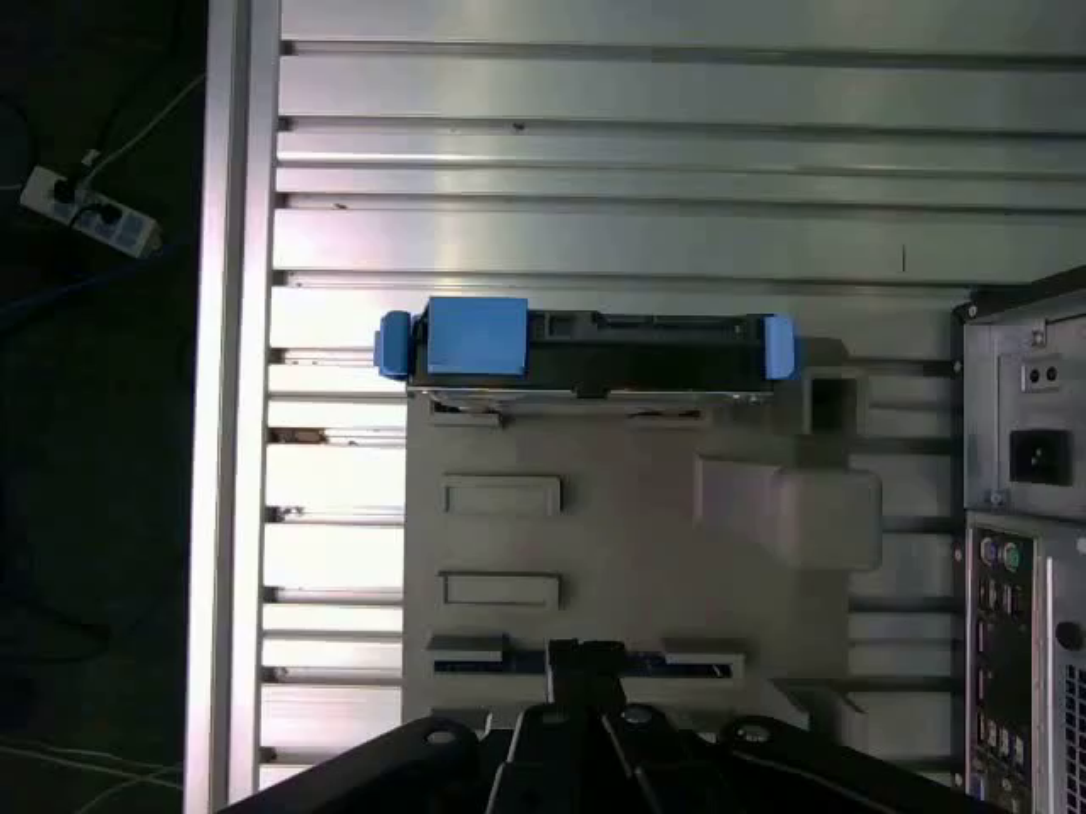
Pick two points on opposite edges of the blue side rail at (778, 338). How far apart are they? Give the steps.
Physical size ≈ 1.7 cm
Opposite edges: (778, 314), (780, 378)
Apparent size = √((780 - 778)² + (378 - 314)²) = 64 px
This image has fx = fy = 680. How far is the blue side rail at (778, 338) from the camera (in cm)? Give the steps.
Depth = focal length × physical size / apparent size = 680 × 1.7 / 64 = 18.1 cm
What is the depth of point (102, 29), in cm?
118.2
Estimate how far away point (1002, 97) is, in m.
0.343
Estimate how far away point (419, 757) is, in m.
0.100
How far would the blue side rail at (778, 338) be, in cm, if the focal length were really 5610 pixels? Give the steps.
Depth = focal length × physical size / apparent size = 5610 × 1.7 / 64 = 149.0 cm
